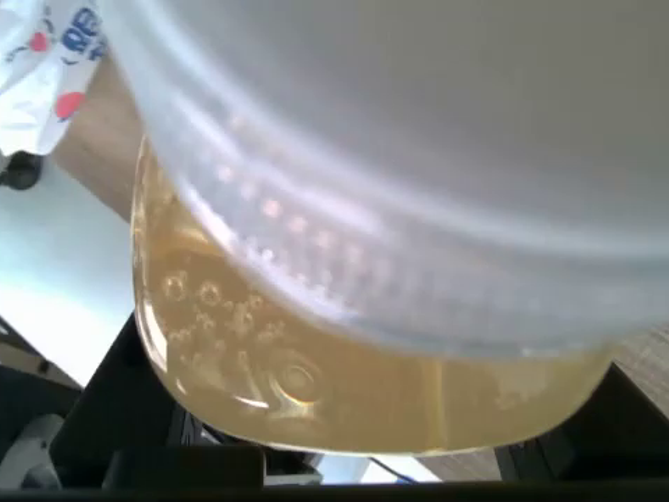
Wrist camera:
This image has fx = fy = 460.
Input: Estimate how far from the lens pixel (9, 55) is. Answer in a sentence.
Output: From the lens, pixel (9, 55) is about 29.2 centimeters away.
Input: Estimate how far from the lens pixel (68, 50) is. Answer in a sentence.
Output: From the lens, pixel (68, 50) is about 31.8 centimeters away.
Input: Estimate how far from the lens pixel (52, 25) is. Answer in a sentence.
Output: From the lens, pixel (52, 25) is about 29.8 centimeters away.
